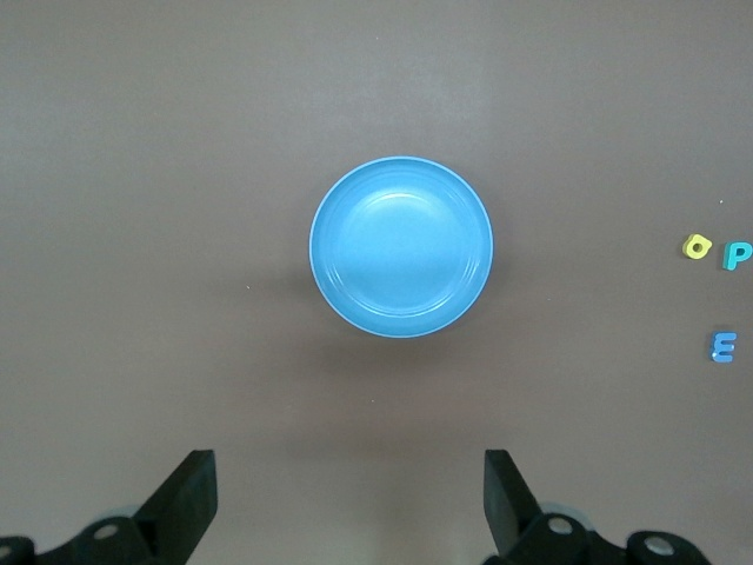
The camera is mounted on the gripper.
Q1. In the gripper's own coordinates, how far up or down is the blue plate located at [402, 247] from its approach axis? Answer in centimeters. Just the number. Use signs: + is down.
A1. -7.6

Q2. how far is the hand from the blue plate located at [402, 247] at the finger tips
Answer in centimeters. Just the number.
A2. 36.0

